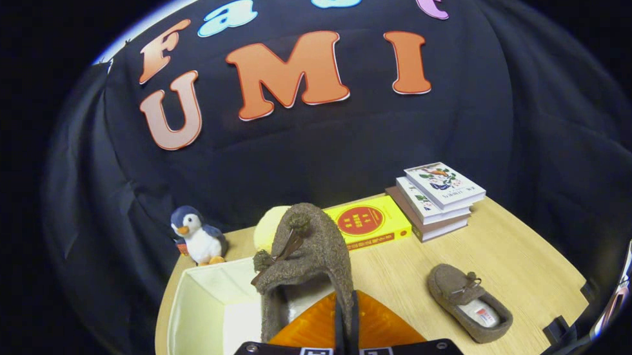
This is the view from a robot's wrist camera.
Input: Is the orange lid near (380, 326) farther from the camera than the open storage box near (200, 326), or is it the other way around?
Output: open storage box
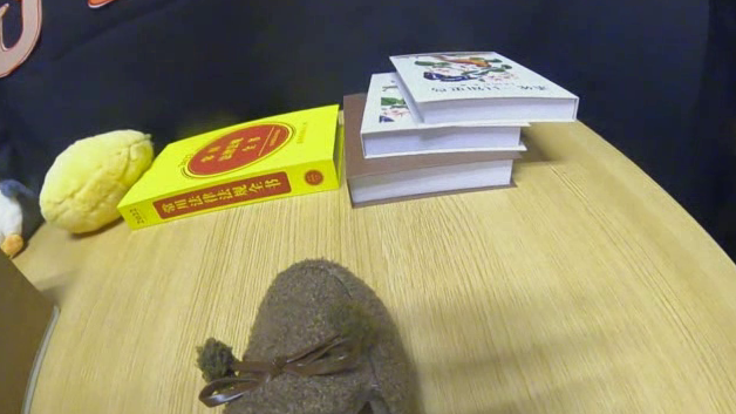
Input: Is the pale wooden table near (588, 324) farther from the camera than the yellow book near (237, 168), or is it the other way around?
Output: yellow book
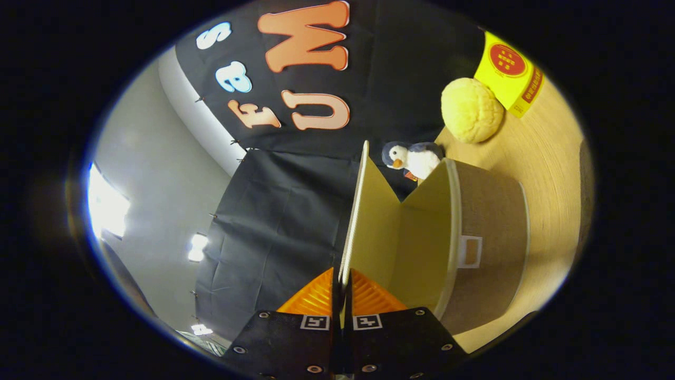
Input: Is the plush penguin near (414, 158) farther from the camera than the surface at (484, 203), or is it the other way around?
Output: plush penguin near (414, 158)
